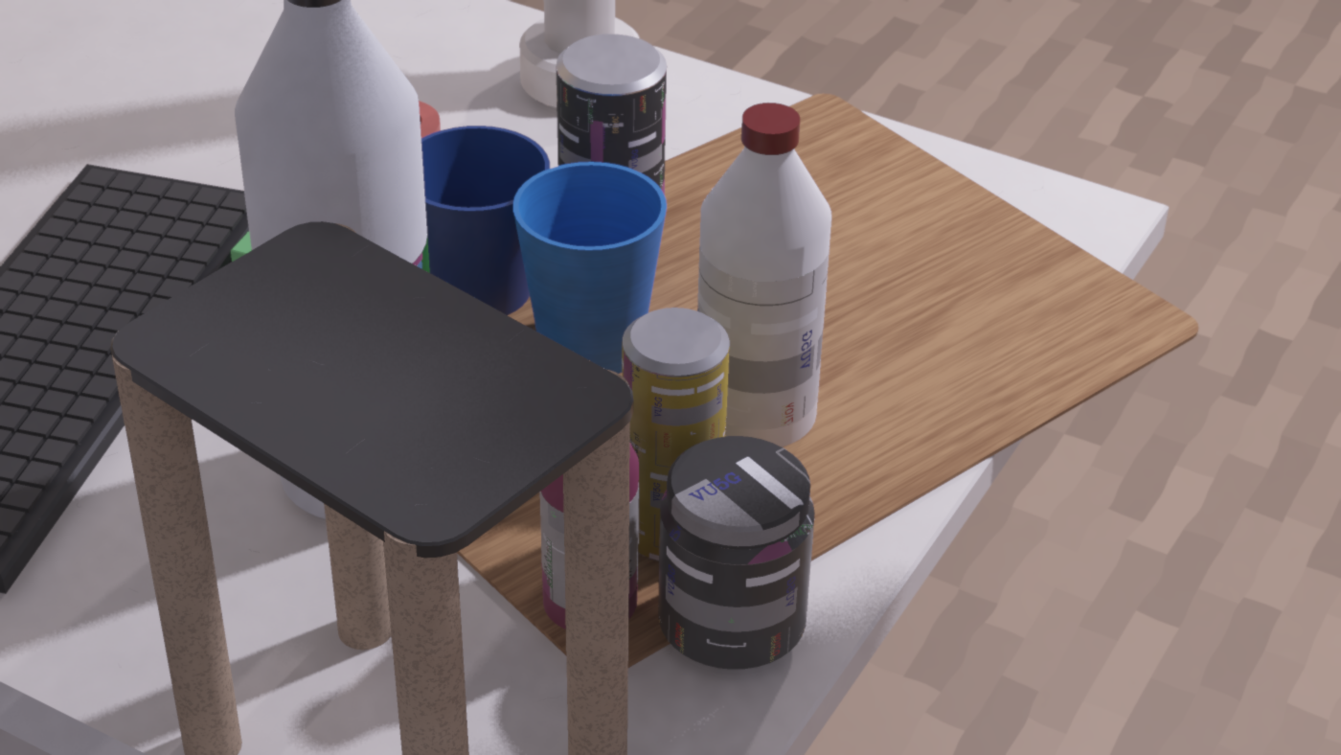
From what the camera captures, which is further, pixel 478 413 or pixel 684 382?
pixel 684 382

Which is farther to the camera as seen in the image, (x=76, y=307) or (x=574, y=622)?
(x=76, y=307)

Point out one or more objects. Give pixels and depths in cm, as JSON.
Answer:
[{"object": "cup", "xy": [480, 234], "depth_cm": 126.8}]

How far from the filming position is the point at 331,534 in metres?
1.071

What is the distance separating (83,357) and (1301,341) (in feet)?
5.366

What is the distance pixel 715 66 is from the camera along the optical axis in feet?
5.102

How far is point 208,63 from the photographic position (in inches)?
60.90

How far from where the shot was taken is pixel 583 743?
101.3cm

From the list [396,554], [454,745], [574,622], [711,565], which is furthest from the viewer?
[711,565]

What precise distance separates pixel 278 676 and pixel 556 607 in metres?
0.142

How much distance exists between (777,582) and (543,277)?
0.846 ft

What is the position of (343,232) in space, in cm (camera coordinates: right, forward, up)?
(-14.4, 97.7, 6.4)

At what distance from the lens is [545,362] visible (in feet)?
2.980

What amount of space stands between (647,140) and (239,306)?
0.443 meters

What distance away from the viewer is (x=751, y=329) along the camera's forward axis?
1.181 metres

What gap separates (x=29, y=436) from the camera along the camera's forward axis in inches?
47.71

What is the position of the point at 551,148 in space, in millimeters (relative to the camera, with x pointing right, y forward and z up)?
(-79, 1472, 152)

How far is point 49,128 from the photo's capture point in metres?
1.479
